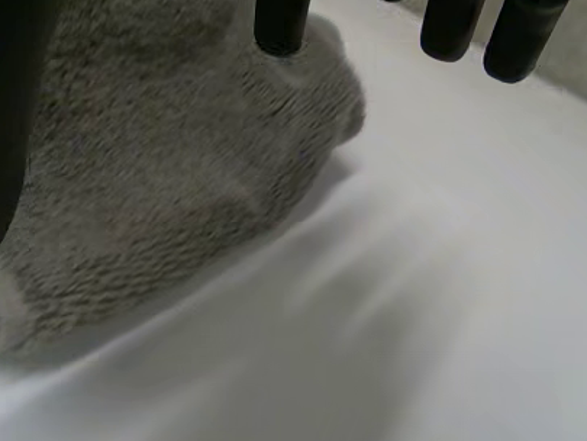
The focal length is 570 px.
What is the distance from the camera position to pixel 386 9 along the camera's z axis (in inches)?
26.67

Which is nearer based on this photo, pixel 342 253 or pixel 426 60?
pixel 342 253

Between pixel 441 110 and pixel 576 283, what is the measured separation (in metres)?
0.198

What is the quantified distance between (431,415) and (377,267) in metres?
0.089

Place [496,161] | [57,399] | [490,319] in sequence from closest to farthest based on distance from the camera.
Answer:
1. [57,399]
2. [490,319]
3. [496,161]

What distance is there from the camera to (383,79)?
1.701 ft

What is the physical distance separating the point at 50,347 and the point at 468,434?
0.189 metres

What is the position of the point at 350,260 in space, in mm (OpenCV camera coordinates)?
(32, 22, 326)

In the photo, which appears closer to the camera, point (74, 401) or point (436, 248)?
point (74, 401)

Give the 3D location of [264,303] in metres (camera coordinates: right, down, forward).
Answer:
(-0.015, 0.041, 0.287)

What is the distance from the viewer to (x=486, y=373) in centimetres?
29.2

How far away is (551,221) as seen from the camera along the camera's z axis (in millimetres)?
414

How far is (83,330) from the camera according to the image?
24.7 centimetres

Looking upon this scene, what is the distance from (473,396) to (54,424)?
0.618ft

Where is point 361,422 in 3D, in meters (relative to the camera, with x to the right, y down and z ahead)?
(0.030, 0.089, 0.254)

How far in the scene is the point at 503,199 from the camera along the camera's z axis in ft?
1.376

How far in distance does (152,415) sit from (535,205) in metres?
0.317

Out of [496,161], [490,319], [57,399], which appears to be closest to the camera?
[57,399]

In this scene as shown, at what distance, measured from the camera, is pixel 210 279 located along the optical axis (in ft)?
0.949

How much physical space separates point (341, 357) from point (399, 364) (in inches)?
1.18

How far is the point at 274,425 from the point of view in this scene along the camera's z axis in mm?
242

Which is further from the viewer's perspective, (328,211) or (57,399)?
(328,211)

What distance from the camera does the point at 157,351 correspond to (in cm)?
25.2
